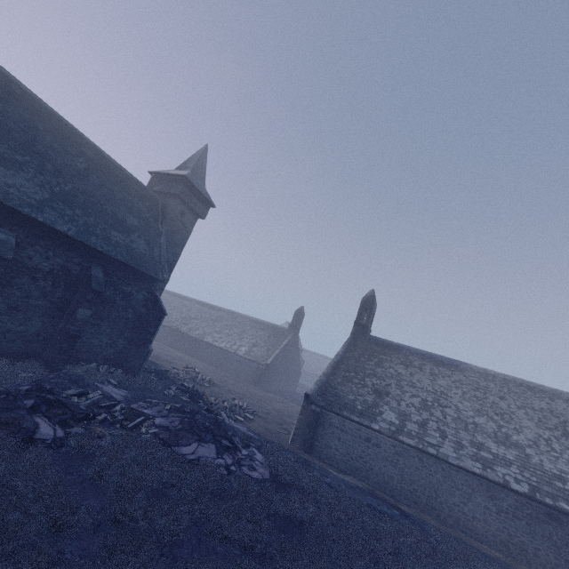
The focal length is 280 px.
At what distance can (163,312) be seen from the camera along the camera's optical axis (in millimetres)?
19875

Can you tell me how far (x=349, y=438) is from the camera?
1702cm

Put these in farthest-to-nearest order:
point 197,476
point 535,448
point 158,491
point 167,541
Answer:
1. point 535,448
2. point 197,476
3. point 158,491
4. point 167,541

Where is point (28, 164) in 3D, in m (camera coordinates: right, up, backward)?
(-12.65, 5.96, -14.08)

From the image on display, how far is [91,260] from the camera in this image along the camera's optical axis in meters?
16.2

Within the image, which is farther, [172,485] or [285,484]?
[285,484]

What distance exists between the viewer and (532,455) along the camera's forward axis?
15055mm

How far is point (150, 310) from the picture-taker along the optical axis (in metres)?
19.8

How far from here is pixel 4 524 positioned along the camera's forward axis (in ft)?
17.4

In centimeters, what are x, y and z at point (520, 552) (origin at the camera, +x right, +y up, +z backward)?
(1073, -1218, -1293)

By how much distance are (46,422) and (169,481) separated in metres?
4.59

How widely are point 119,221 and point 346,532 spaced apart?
19.9 m

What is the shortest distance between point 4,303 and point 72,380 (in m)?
4.79

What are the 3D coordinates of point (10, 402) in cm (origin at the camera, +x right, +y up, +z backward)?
(-907, -389, -941)

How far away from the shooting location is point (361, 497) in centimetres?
1373

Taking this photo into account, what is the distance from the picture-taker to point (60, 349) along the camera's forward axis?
48.3ft

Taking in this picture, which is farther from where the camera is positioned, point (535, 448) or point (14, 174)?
point (535, 448)

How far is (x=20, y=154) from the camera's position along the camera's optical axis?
13.8 m

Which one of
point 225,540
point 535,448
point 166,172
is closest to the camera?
point 225,540

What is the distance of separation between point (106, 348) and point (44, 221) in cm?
838

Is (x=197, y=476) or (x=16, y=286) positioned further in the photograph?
(x=16, y=286)

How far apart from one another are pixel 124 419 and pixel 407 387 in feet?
55.5

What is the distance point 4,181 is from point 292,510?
18.1m
